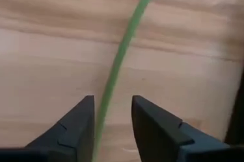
the thin green stem seen at 127,36 vertical displacement from gripper boresight, wrist camera: 2.8 cm up
the thin green stem seen at 127,36 along-axis offset from the gripper tips: 3.5 cm
